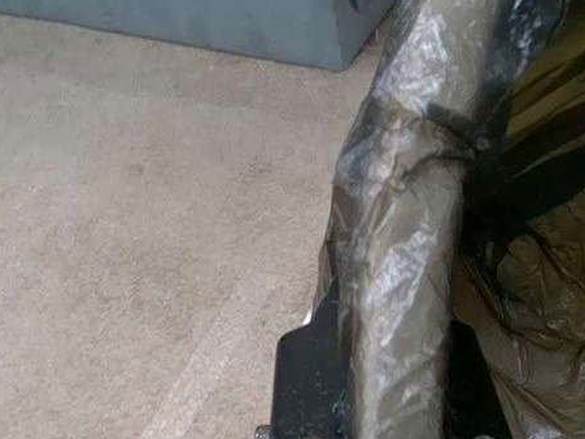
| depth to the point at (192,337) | 64.7 centimetres. |
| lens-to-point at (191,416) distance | 58.5 centimetres. |
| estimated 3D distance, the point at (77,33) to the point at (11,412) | 69.8 centimetres. |
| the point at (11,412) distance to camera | 63.0 centimetres. |
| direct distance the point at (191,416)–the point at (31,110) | 62.9 centimetres. |
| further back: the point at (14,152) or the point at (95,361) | The point at (14,152). |
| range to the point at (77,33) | 118.9 centimetres. |
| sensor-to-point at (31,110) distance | 104.7 centimetres. |
